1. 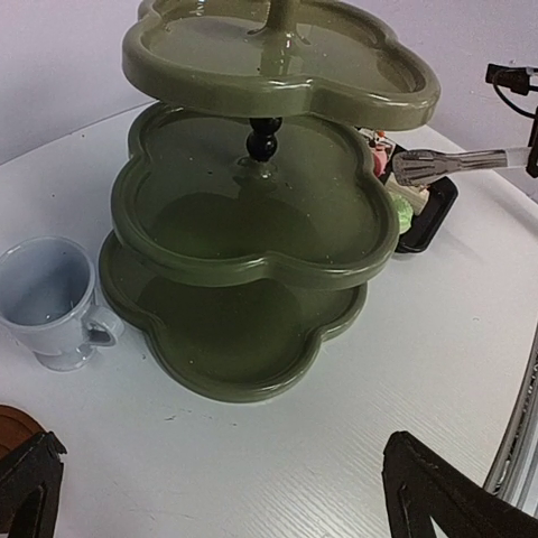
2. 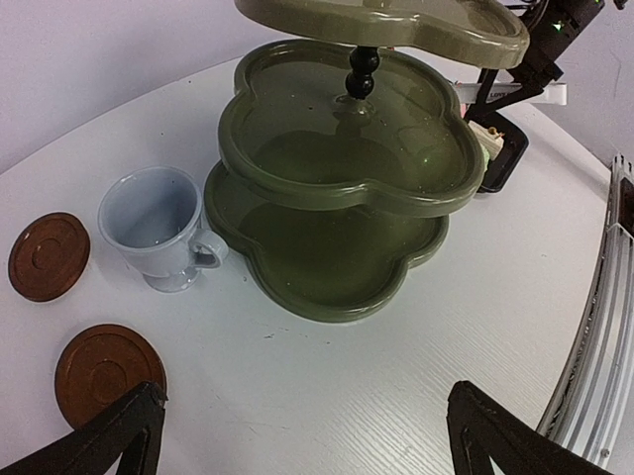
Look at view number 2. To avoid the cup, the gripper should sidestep right.
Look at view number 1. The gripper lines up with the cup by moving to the left.
